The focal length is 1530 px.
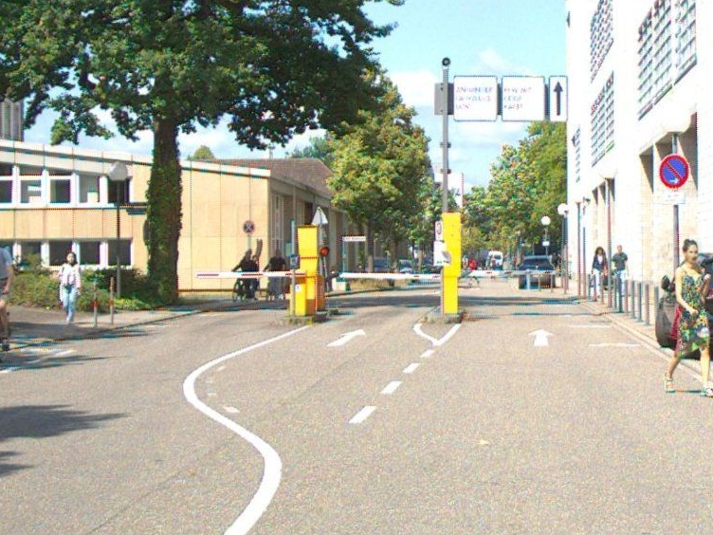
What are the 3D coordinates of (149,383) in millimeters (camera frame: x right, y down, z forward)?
(-2537, 1369, 19240)

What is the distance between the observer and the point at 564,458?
1149 centimetres

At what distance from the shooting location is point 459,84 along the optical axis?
36.5 m

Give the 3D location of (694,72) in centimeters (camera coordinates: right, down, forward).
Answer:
(851, -469, 3798)

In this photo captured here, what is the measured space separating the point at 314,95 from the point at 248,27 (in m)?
3.82

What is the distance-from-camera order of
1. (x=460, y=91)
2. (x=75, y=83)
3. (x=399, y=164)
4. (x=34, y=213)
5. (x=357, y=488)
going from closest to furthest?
(x=357, y=488) < (x=460, y=91) < (x=75, y=83) < (x=34, y=213) < (x=399, y=164)

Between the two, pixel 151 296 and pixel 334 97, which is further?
pixel 334 97

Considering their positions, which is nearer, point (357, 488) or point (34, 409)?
point (357, 488)

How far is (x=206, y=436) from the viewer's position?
13.1 m

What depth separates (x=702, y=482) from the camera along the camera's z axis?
10225 millimetres

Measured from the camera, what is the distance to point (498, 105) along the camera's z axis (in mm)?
36462

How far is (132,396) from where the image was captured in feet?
57.4

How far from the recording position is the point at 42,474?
36.0ft

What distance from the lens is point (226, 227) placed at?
6483 cm

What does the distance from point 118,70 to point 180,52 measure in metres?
2.43

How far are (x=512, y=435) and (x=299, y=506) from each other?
4127 mm

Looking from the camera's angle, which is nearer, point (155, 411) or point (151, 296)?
point (155, 411)

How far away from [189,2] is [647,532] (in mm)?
38719

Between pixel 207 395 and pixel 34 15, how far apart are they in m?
26.1

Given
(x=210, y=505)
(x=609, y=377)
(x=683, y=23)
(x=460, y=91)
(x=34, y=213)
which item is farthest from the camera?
(x=34, y=213)

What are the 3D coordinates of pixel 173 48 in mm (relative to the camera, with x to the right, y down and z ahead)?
(-5086, -5854, 43555)

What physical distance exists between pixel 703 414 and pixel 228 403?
4.94 metres

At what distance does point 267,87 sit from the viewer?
49331 millimetres
